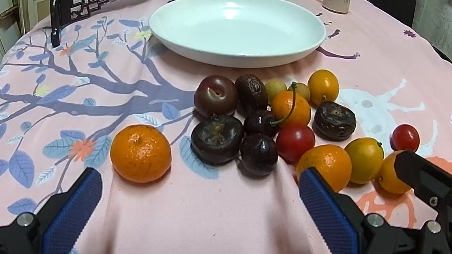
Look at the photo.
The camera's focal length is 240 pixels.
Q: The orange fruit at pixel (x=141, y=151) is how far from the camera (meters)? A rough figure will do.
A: About 0.16 m.
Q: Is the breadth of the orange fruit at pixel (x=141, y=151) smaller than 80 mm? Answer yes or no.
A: yes
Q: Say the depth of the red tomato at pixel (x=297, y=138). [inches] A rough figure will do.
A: Depth: 7 in.
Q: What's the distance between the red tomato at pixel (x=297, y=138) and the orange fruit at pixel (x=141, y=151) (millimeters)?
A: 114 mm or so.
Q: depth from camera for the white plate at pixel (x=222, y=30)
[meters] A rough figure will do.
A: The depth is 0.37 m.
